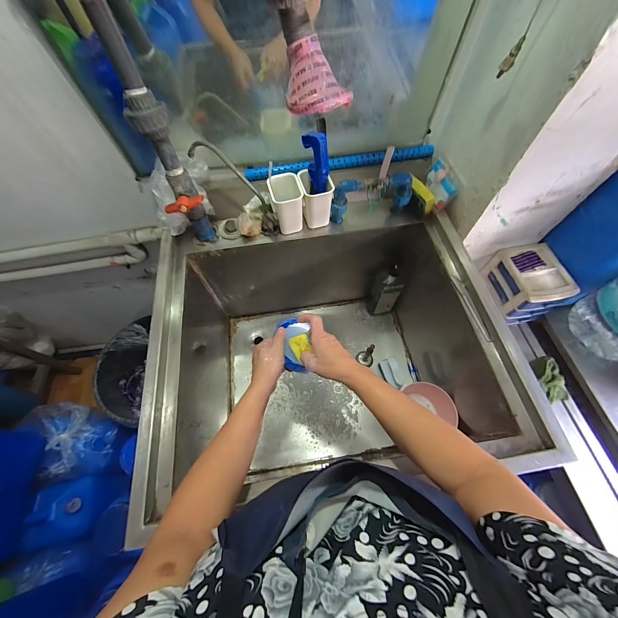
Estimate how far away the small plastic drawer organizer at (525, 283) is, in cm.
76.4
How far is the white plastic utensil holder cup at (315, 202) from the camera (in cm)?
66.8
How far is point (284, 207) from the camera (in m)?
0.625
